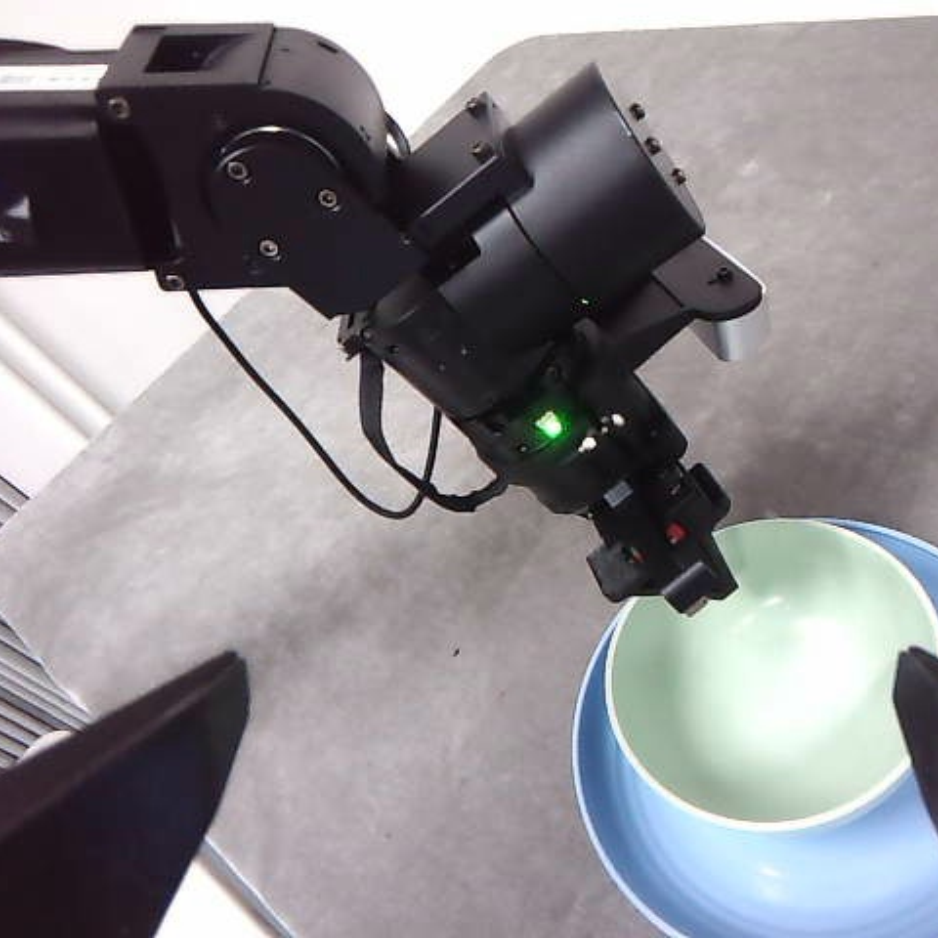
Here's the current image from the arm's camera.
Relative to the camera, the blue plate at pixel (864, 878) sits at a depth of 0.34 metres.
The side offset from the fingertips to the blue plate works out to 0.11 metres to the right.
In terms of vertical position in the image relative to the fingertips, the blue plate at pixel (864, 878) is further down.
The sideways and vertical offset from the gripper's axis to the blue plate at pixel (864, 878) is 0.11 metres to the right and 0.20 metres down.
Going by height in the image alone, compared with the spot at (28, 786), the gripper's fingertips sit higher.
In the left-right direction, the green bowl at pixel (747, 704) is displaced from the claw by 0.08 metres to the right.
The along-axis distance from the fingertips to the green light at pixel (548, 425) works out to 0.18 metres.
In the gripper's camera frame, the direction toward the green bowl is down.
